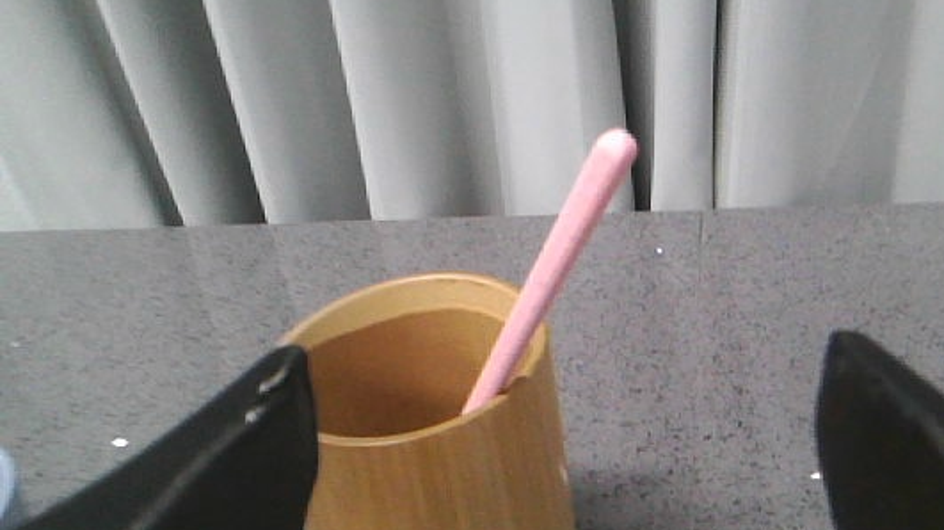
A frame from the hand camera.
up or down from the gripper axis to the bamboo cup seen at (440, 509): down
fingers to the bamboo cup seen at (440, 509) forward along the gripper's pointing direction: 3 in
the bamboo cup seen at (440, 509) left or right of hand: left
